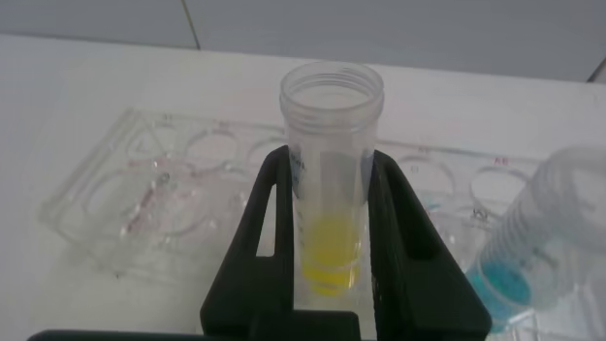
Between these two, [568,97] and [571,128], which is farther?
[568,97]

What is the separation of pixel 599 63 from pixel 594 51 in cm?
1.4

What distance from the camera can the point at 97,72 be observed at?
357 millimetres

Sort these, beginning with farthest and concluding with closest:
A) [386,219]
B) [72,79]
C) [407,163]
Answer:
[72,79] > [407,163] > [386,219]

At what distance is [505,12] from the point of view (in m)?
0.265

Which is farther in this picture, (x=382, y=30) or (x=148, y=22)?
(x=148, y=22)

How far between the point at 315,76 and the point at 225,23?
0.245m

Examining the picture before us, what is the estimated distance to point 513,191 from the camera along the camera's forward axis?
226 mm

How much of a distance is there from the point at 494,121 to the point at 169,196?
0.277 metres

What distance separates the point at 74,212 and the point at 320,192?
0.713ft

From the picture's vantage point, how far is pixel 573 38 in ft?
0.877

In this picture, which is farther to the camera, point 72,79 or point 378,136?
point 72,79

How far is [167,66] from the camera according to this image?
354 mm

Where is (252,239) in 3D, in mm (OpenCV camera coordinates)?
(-14, 19, 87)

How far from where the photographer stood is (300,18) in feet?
1.018

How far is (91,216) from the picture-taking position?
0.771 ft

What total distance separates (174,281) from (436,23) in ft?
0.986

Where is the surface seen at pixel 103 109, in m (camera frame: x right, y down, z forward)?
(-0.201, -0.061, 0.314)

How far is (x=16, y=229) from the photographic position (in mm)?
231

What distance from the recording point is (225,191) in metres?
0.241

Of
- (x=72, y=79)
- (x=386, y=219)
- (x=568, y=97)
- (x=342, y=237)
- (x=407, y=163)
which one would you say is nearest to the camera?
(x=386, y=219)

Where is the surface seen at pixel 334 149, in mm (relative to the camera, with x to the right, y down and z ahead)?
(11, -7, 112)

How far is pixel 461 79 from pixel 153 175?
0.297 metres
